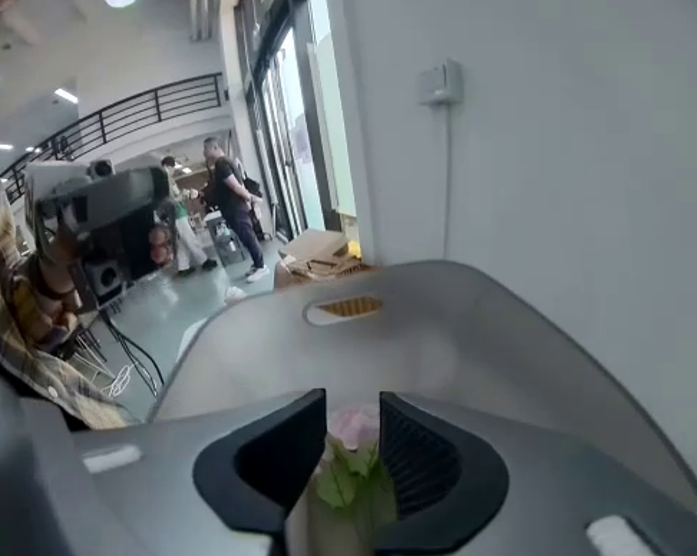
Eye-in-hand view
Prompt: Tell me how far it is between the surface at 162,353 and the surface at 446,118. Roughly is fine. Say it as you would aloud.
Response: Two hundred sixty-seven centimetres

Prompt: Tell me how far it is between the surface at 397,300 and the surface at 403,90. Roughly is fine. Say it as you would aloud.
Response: Fifty-one centimetres

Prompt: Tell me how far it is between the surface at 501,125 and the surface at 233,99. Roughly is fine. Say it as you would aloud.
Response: Four hundred forty-two centimetres

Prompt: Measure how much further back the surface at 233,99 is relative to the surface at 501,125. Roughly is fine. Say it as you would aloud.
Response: Two hundred fifty-nine centimetres

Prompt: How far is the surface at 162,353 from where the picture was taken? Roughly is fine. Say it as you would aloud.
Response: One hundred seventy-one centimetres

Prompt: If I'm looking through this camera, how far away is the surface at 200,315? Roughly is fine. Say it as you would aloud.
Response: Two hundred eighteen centimetres

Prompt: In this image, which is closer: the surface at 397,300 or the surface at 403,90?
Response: The surface at 397,300

